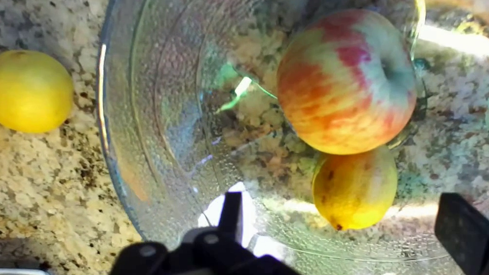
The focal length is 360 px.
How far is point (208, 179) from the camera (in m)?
0.260
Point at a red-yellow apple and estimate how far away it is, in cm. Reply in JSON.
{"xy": [348, 83], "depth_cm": 17.6}
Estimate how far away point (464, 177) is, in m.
0.283
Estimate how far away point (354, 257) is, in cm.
31.6
